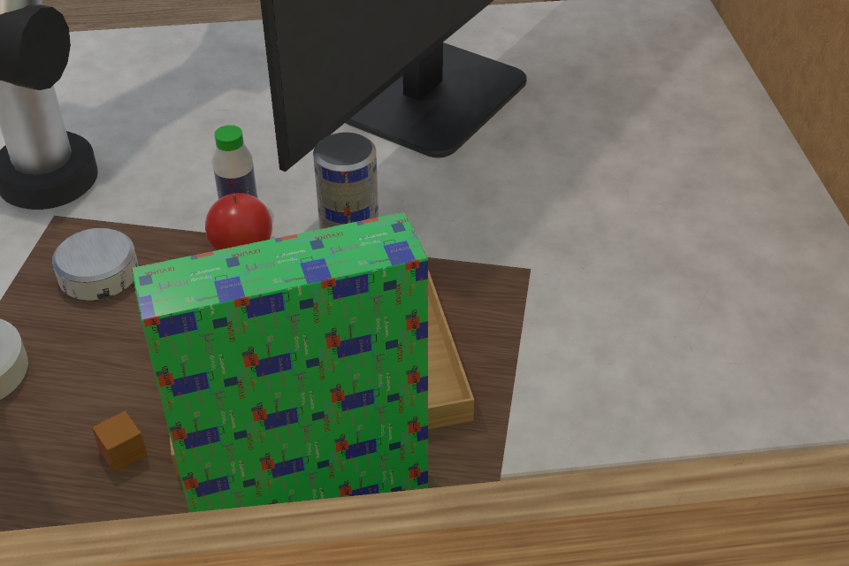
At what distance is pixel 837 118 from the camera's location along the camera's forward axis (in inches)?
49.82

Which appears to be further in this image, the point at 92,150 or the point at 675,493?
the point at 92,150

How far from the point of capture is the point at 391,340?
0.832 meters

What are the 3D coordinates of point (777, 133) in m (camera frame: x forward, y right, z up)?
(1.390, 0.440, 0.186)

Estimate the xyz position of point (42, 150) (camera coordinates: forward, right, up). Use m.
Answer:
(1.257, -0.431, 0.149)

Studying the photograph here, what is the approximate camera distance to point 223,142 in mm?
1197

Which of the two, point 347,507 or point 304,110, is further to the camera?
point 304,110

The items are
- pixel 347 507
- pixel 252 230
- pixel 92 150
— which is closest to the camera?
pixel 347 507

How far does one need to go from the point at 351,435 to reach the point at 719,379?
1.322ft

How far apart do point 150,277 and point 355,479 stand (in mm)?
267

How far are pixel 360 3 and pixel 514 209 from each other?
289 mm

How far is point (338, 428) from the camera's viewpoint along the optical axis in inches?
34.67

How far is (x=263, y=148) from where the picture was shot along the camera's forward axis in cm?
137.0

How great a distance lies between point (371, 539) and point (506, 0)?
294.7 centimetres

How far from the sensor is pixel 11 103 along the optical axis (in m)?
1.209

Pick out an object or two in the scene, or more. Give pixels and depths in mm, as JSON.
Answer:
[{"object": "cube", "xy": [119, 441], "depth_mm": 997}, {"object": "can", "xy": [95, 263], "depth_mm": 1165}]

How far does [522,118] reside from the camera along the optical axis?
141.4cm

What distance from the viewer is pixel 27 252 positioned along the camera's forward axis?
1231 mm
